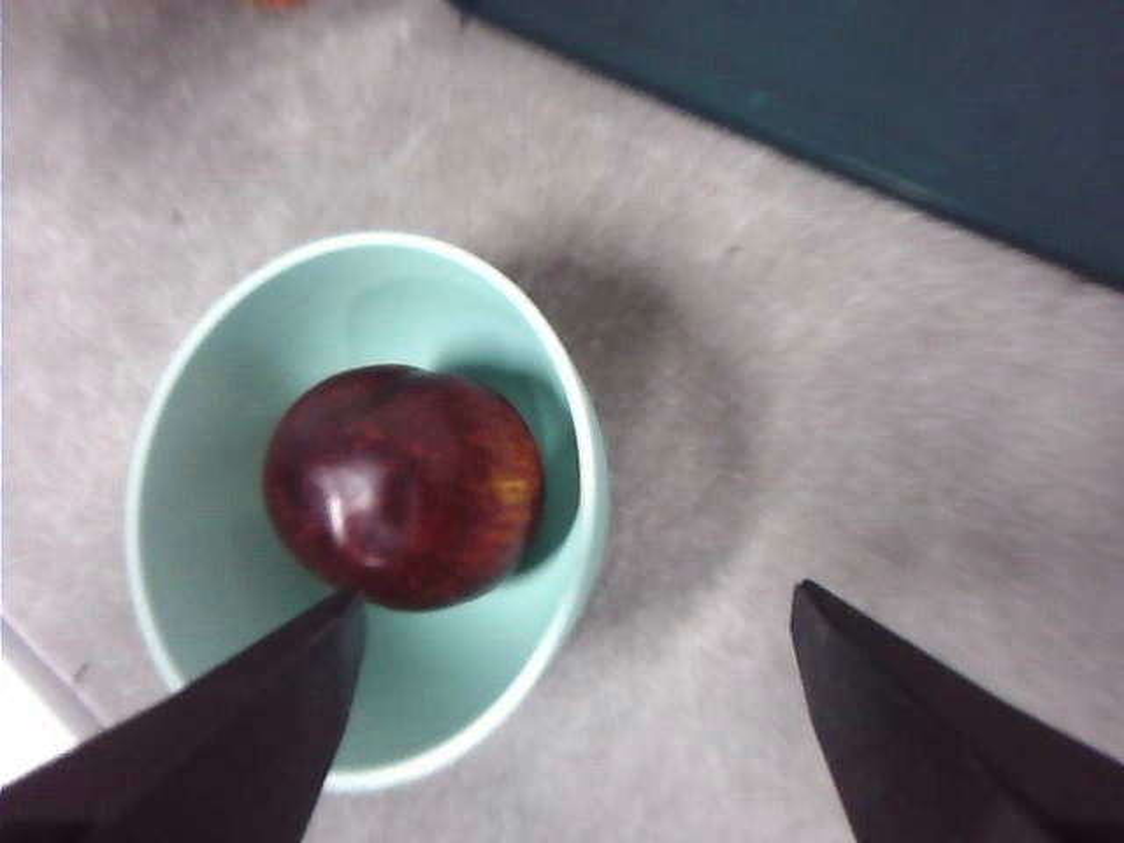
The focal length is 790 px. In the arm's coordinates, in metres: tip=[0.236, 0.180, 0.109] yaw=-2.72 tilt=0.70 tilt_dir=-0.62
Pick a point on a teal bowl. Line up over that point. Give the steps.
Teal bowl: pixel (353, 299)
Where the gripper would land: (706, 605)
Gap right in the picture ≈ -0.081 m
Gap up in the picture ≈ 0.076 m
Picture right, in the arm's axes = (cos(yaw), sin(yaw)) = (cos(-2.72), sin(-2.72)) = (-0.912, -0.409)
Picture up, in the arm's axes = (-sin(yaw), cos(yaw)) = (0.409, -0.912)
Move = gap right × picture right + gap up × picture up = -0.081 × (-0.912, -0.409) + 0.076 × (0.409, -0.912) = (0.105, -0.036) m
New position = tip + move = (0.236, 0.180) + (0.105, -0.036) = (0.341, 0.144) m
Distance to move = √(0.105² + (-0.036)²) = 0.111 m
Lined up before moving (within 0.02 m)? 0.111 ≥ 0.02, so no
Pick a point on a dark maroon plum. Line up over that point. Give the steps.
Dark maroon plum: pixel (404, 478)
Where the gripper would land: (706, 605)
Gap right in the picture ≈ -0.050 m
Gap up in the picture ≈ 0.026 m
Picture right, in the arm's axes = (cos(yaw), sin(yaw)) = (cos(-2.72), sin(-2.72)) = (-0.912, -0.409)
Picture up, in the arm's axes = (-sin(yaw), cos(yaw)) = (0.409, -0.912)
Move = gap right × picture right + gap up × picture up = -0.050 × (-0.912, -0.409) + 0.026 × (0.409, -0.912) = (0.056, -0.003) m
New position = tip + move = (0.236, 0.180) + (0.056, -0.003) = (0.292, 0.177) m
Distance to move = √(0.056² + (-0.003)²) = 0.056 m
Lined up before moving (within 0.02 m)? 0.056 ≥ 0.02, so no
